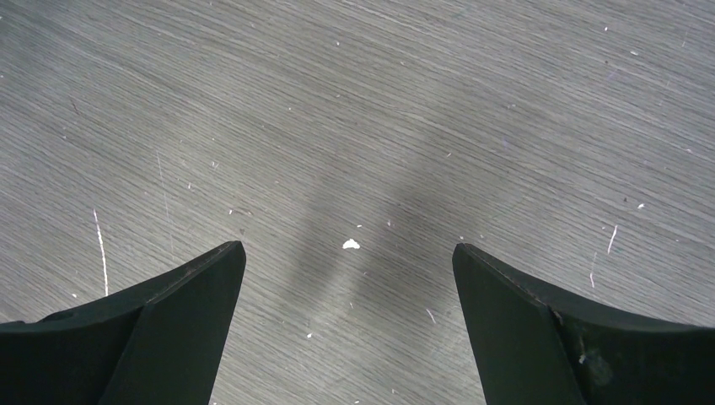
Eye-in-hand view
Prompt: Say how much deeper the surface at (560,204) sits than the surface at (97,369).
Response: 14.9 cm

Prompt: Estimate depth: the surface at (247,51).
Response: 24.6 cm

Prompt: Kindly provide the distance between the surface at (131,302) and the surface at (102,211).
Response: 20.9 cm

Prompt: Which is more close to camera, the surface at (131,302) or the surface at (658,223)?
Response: the surface at (131,302)

